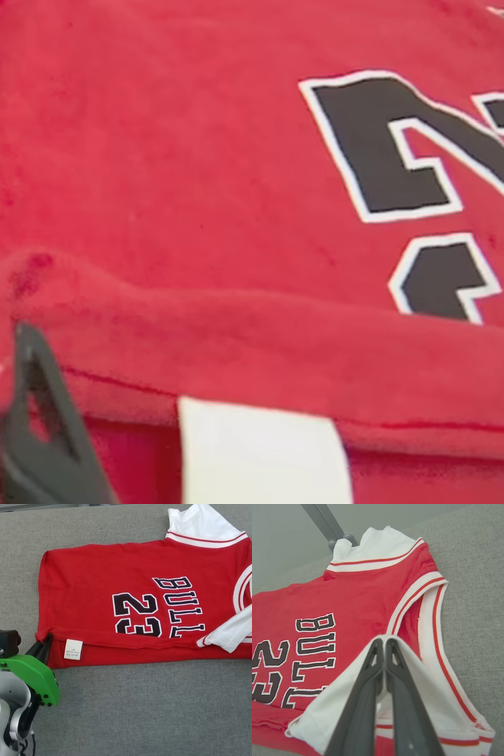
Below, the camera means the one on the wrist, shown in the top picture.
Question: Along the viewing direction, how far away is the spot at pixel (471, 488)?
[1] 3.5 inches
[2] 6.8 inches
Answer: 2

Question: Who is nearer to the camera, the spot at pixel (236, 199) or the spot at pixel (489, 418)?
[1] the spot at pixel (236, 199)
[2] the spot at pixel (489, 418)
Answer: 2

Question: Calculate the distance from the spot at pixel (502, 461) to the spot at pixel (489, 418).
[1] 3.0 inches
[2] 0.9 inches
[3] 5.4 inches
[4] 1.7 inches
Answer: 2

